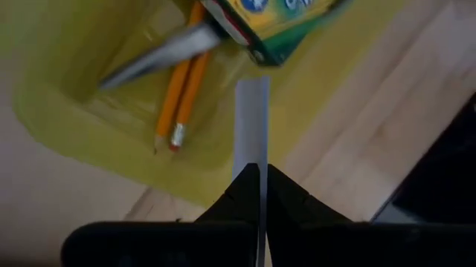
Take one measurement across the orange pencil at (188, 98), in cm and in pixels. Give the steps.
Actual size ≈ 6.5 cm
Edges: (174, 150), (202, 54)
Apparent size = sqrt((202 - 174)^2 + (150 - 54)^2) = 100 px
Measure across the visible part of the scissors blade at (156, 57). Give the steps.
Actual size ≈ 7.1 cm
Edges: (100, 84), (216, 31)
Apparent size = sqrt((216 - 100)^2 + (84 - 31)^2) = 128 px
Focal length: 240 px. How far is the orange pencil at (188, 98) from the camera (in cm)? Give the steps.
Depth = focal length * actual size / apparent size = 240 * 6.5 / 100 = 15.6 cm
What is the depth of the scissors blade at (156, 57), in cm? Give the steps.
Depth = focal length * actual size / apparent size = 240 * 7.1 / 128 = 13.3 cm
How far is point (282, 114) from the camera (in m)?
0.200
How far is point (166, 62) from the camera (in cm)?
13.5
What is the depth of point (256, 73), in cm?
17.2
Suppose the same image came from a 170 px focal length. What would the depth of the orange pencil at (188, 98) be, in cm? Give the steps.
Depth = focal length * actual size / apparent size = 170 * 6.5 / 100 = 11.1 cm
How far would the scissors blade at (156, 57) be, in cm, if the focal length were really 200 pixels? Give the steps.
Depth = focal length * actual size / apparent size = 200 * 7.1 / 128 = 11.1 cm
